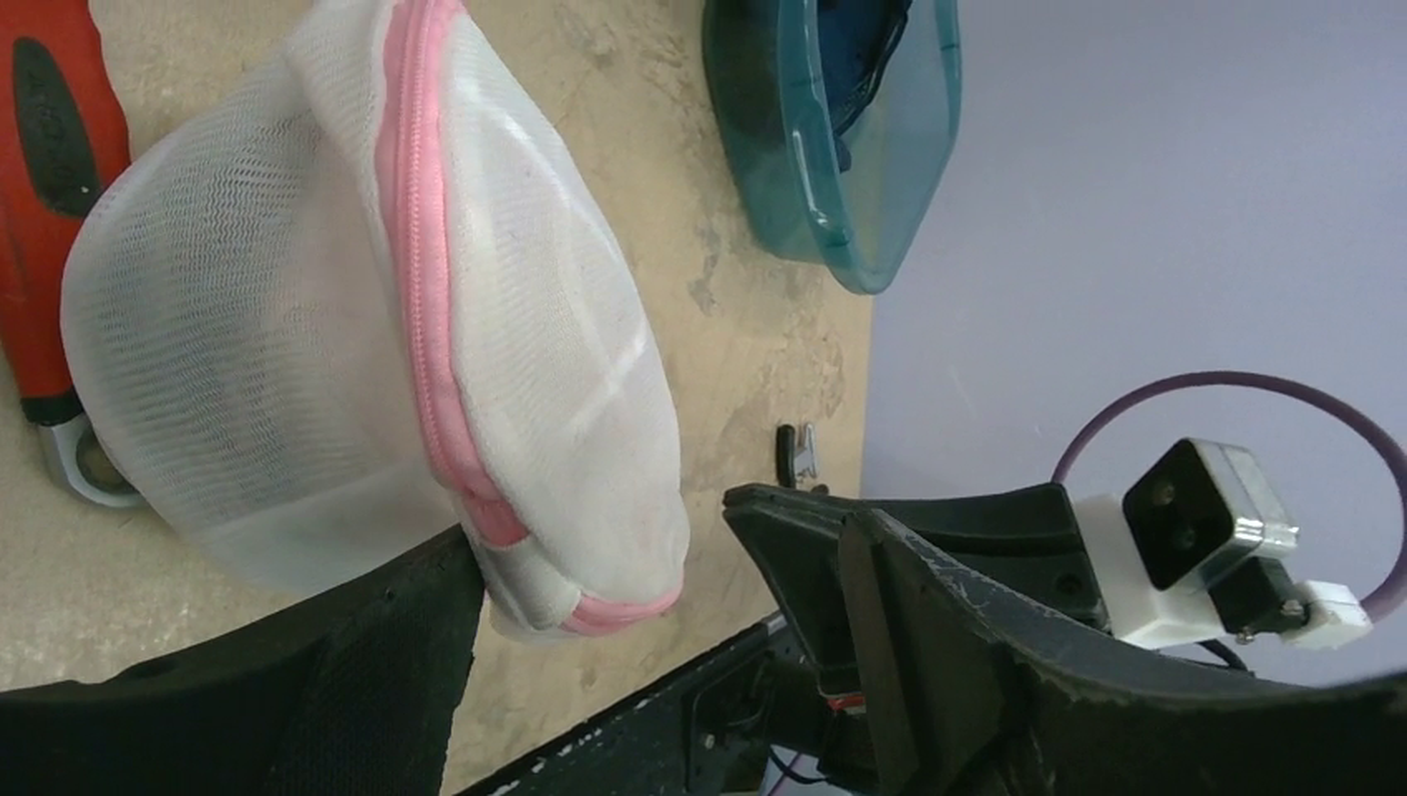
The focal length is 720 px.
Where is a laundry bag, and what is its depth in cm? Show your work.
Location: (309, 305)
Endpoints: (201, 116), (584, 633)
Size in pixels = √((584 − 201)² + (633 − 116)²) = 643 px
Actual size ≈ 12.3 cm
Depth = focal length × actual size ÷ size in pixels = 720 × 12.3 ÷ 643 = 13.8 cm
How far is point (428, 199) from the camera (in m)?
0.102
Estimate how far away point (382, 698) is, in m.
0.100
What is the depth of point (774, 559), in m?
0.239
